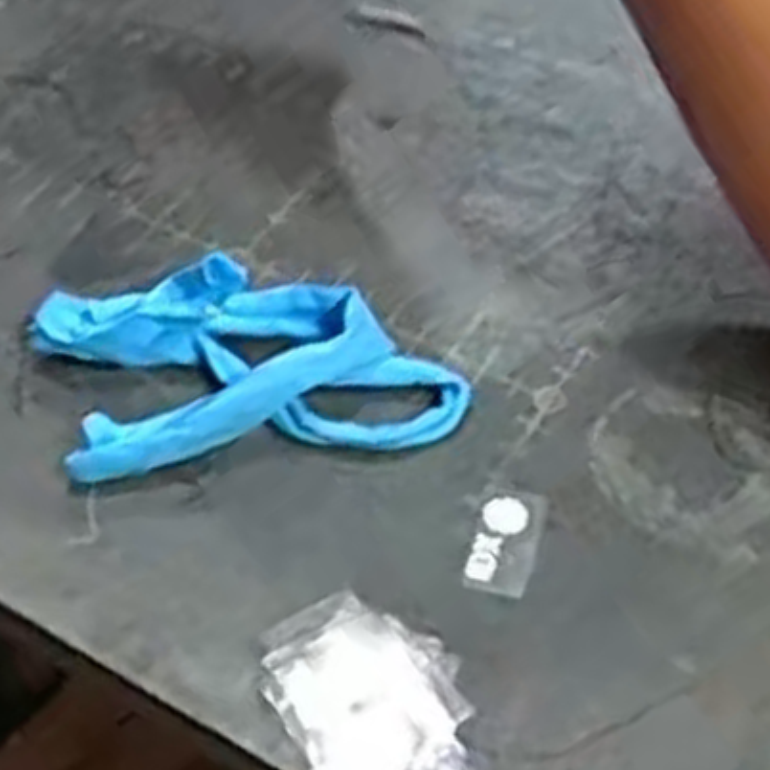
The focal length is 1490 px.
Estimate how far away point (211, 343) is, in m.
0.380
